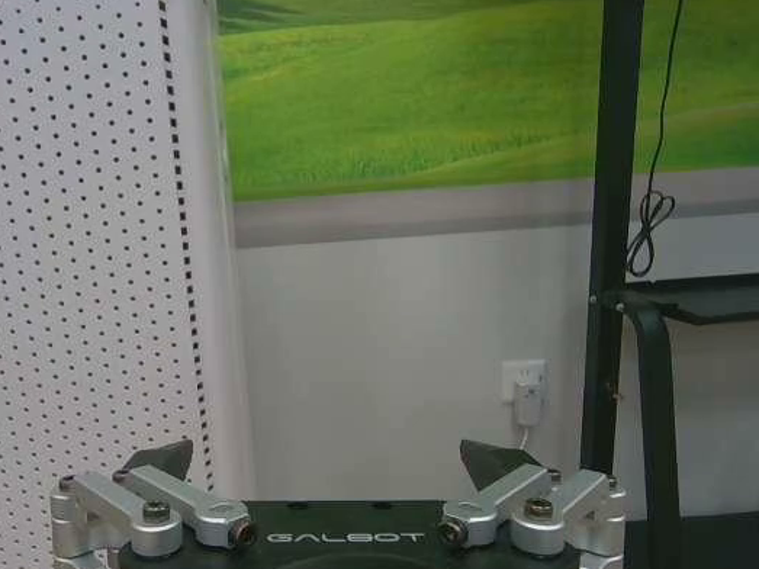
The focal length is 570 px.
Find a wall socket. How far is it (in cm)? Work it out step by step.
Location: (517, 370)
Edges: (502, 381), (544, 381)
Apparent size = 544 - 502 = 42 px
Actual size ~ 8.0 cm
Depth = focal length * actual size / apparent size = 570 * 8.0 / 42 = 108.6 cm
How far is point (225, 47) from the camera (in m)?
0.966
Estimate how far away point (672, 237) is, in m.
1.058
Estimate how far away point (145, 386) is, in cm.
55.4
